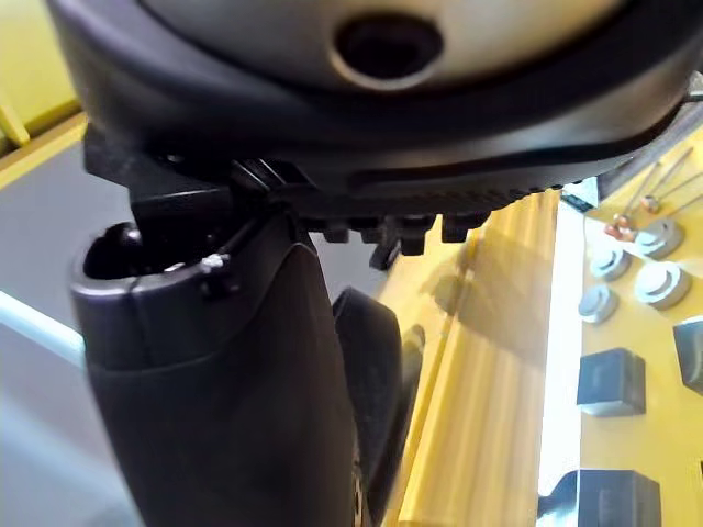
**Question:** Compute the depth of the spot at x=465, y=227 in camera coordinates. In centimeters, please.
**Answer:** The depth is 10.1cm.

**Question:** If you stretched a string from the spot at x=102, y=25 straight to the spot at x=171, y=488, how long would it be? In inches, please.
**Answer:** Best guess: 2.6in.

